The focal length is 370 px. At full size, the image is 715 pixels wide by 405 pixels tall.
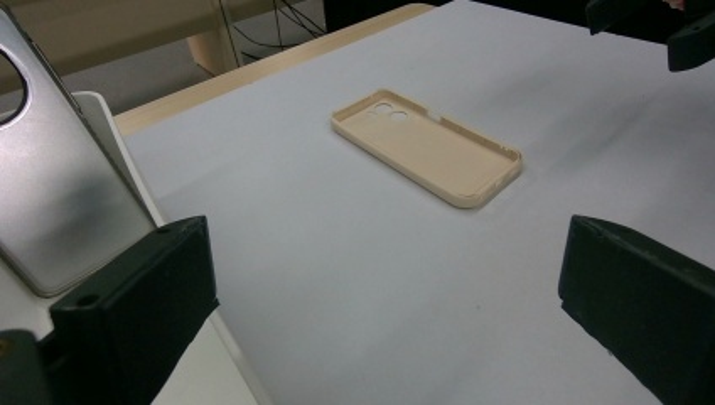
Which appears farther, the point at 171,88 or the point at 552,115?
the point at 171,88

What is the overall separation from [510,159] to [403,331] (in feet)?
0.60

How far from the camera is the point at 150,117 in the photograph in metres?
0.44

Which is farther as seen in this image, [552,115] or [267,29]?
[267,29]

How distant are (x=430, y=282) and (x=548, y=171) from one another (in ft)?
0.50

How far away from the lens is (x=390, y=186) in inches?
11.69

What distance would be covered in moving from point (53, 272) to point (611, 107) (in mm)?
484

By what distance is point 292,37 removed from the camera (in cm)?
213.4

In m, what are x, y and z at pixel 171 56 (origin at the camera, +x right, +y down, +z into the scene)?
(-1.121, -0.884, 2.194)

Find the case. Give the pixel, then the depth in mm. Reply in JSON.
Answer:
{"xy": [427, 145], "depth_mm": 330}

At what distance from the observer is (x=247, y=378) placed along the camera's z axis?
0.19m

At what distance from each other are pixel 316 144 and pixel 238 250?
0.13m

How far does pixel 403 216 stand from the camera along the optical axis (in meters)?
0.27

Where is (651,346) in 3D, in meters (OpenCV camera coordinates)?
(0.055, 0.027, 0.068)

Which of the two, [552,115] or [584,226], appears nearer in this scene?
[584,226]

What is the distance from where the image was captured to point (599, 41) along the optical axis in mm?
464

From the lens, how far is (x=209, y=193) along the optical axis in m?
0.30

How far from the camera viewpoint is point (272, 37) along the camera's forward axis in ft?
7.16
